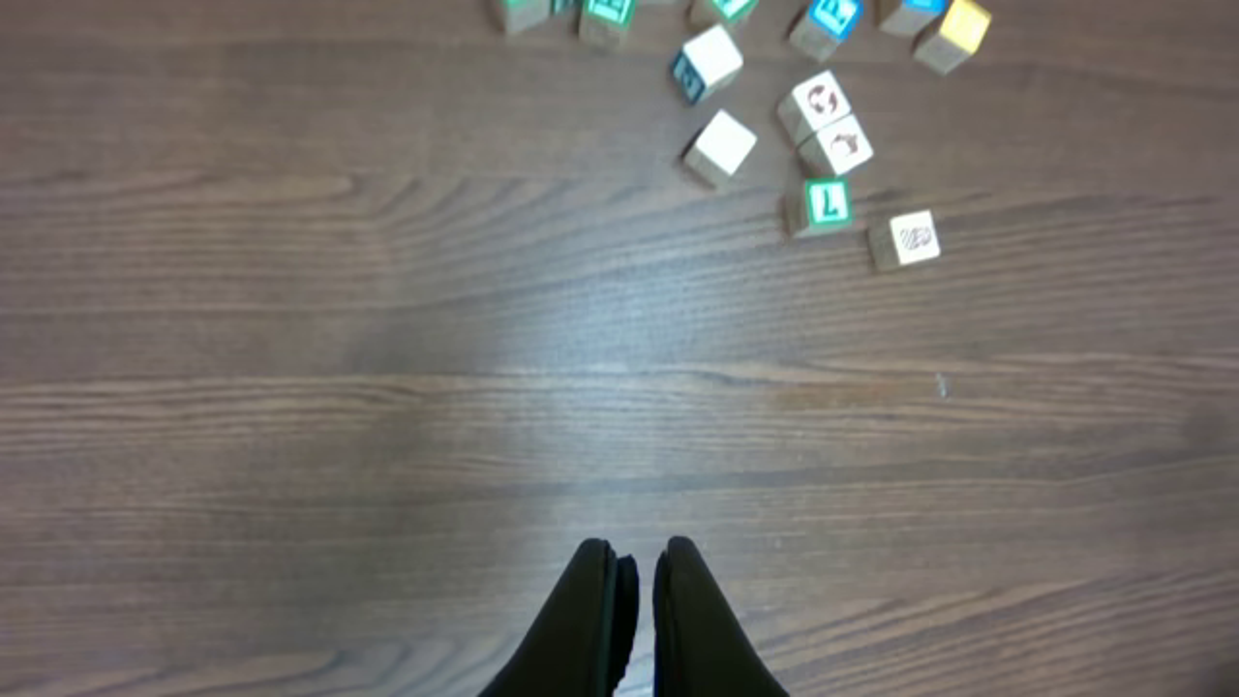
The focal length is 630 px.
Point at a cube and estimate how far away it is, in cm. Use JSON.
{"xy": [707, 64], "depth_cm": 39.4}
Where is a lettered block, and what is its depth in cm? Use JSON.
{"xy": [901, 242], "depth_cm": 40.9}
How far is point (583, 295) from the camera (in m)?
0.404
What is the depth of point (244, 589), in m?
0.362
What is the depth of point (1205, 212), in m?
0.486
